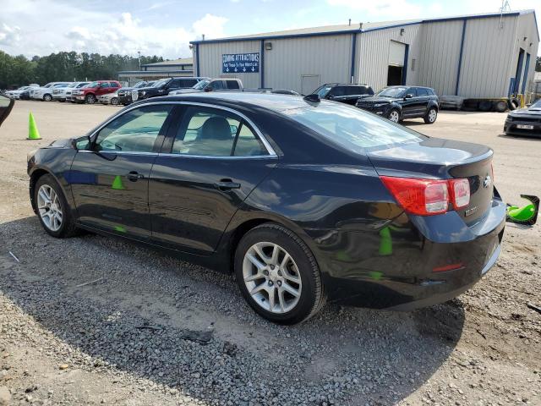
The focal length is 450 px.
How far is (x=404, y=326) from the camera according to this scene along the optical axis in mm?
3197

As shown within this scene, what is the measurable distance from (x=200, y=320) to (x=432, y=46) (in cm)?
3640

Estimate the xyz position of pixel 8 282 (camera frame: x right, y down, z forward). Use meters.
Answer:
(-2.26, 0.68, 3.83)

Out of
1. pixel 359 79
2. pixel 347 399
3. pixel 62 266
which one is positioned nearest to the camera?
pixel 347 399

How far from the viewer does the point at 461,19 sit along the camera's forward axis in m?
32.6

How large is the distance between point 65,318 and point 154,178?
1251 mm

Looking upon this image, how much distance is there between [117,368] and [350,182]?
182 cm

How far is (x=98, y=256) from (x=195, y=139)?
1704mm

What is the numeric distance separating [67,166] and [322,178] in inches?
114

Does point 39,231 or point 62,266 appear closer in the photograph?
point 62,266

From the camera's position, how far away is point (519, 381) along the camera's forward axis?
8.59ft

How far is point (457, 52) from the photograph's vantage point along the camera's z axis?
3344 cm

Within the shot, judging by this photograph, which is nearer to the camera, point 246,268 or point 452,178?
point 452,178

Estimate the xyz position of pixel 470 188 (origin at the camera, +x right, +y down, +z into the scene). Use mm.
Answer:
(1262, -93, 2814)

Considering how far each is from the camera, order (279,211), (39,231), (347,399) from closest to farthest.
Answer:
(347,399) < (279,211) < (39,231)

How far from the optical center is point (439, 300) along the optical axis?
275 centimetres

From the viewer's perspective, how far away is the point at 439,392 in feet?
8.30

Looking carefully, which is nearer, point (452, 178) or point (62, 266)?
point (452, 178)

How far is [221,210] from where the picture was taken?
3.26 m

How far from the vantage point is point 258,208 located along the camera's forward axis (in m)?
3.03

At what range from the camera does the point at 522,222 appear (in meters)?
5.28

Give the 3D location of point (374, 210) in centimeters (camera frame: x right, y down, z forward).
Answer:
(61, 4, 264)

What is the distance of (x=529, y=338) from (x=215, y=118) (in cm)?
277
